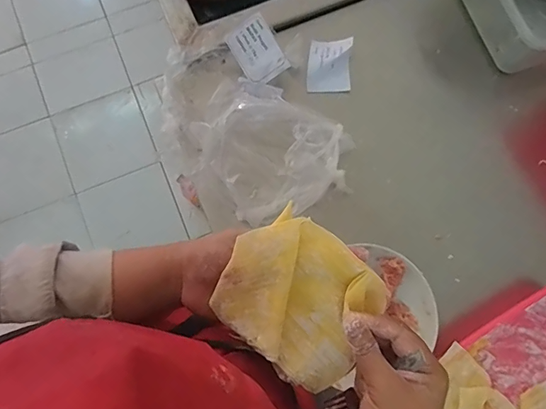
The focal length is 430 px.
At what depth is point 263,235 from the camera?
0.357m

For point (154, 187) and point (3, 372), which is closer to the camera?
point (3, 372)

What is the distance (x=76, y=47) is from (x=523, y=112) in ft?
4.758

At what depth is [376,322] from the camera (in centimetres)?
34.9

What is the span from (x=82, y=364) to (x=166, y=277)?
191 mm

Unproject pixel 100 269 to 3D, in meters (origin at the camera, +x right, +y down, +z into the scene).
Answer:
(-0.153, 0.057, 0.388)

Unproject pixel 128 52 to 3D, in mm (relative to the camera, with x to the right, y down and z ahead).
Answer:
(-500, -534, 1485)

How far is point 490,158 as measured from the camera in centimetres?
58.8

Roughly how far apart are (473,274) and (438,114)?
9.19 inches

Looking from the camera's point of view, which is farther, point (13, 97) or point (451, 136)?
point (13, 97)

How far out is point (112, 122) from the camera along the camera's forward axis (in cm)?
146.8

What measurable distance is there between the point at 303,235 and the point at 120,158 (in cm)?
120.8

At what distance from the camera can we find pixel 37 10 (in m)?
1.531

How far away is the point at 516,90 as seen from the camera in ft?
1.990

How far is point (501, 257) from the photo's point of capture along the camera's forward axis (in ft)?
1.849

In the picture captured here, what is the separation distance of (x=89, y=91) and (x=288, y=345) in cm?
139.1

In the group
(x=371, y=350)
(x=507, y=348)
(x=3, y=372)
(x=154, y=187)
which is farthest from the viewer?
(x=154, y=187)

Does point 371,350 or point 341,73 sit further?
point 341,73

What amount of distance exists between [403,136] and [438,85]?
10.3 cm

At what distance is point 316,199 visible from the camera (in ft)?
1.859

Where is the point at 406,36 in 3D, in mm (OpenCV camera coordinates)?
(206, -258, 637)

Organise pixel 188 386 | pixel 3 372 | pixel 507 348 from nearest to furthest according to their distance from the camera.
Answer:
pixel 3 372, pixel 188 386, pixel 507 348

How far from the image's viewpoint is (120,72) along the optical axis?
1.488 m
